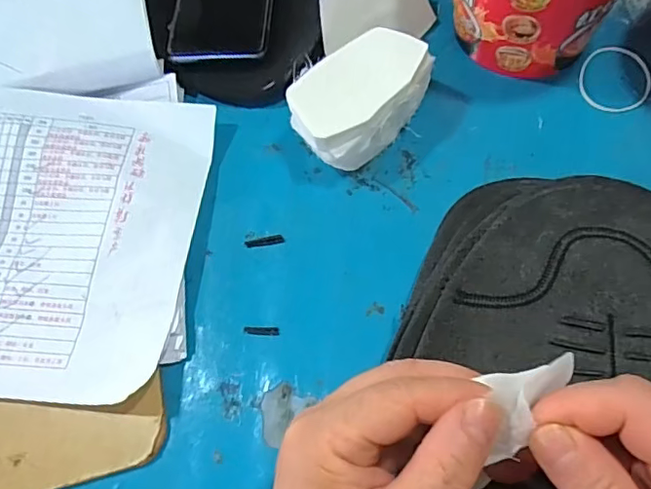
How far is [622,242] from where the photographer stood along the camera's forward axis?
28.0 cm

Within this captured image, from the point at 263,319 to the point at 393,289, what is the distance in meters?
0.084

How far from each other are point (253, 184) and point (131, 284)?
0.340ft

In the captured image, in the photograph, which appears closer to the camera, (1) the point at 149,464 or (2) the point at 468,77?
(1) the point at 149,464

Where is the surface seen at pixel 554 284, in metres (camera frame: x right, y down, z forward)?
(0.120, 0.021, 0.273)

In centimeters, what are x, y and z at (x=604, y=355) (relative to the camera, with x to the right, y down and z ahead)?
(13.8, 5.5, 25.3)

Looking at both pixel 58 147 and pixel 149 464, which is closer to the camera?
pixel 149 464

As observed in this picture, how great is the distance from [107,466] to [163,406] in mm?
43

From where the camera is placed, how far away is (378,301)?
33.7 centimetres

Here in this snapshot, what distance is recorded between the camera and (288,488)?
187 mm

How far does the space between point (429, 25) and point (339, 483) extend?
1.152 ft

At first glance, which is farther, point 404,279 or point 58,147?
point 58,147

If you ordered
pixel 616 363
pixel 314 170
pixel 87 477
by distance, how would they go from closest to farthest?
pixel 616 363 → pixel 87 477 → pixel 314 170

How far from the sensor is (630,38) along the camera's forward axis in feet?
1.271

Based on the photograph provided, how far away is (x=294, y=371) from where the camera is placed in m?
0.324

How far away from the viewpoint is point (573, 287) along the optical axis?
0.885 ft

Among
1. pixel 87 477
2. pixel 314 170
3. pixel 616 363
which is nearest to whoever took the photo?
pixel 616 363

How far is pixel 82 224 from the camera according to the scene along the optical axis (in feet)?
1.209

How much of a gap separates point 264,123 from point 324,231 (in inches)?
3.84

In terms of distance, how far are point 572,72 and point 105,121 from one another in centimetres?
33.4

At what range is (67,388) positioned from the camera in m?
0.324

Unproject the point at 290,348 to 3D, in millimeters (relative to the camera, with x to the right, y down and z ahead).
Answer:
(-20, 64, 331)

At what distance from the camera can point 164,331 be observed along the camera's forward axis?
13.19 inches
